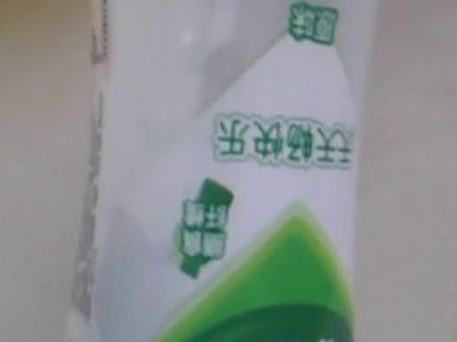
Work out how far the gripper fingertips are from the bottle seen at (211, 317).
1.2 centimeters

